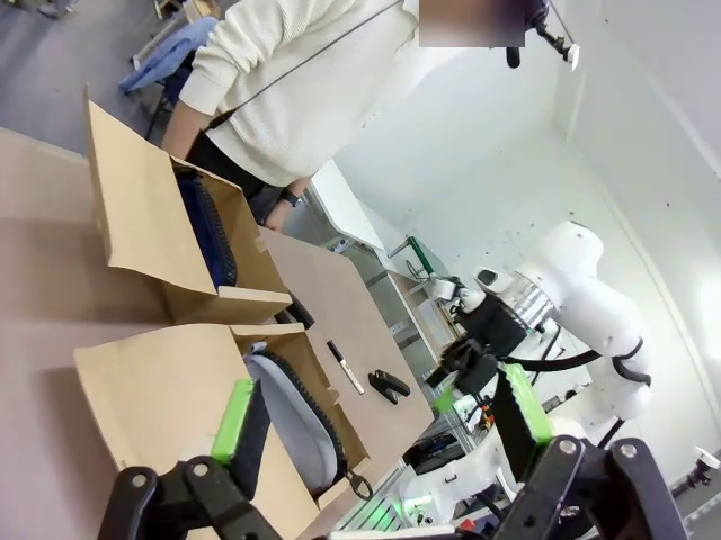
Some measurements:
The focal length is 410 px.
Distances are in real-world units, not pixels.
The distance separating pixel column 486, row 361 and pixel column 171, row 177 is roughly 19.9 in.
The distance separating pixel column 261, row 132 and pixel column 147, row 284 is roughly 17.6 in.
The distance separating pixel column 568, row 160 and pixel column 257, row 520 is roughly 150.1 in.
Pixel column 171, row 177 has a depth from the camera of 20.3 in.
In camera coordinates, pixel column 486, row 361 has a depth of 21.2 in.
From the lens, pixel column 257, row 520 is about 2.9 in away.
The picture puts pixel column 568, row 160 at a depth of 126.5 in.
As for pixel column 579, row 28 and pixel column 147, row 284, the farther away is pixel column 579, row 28.
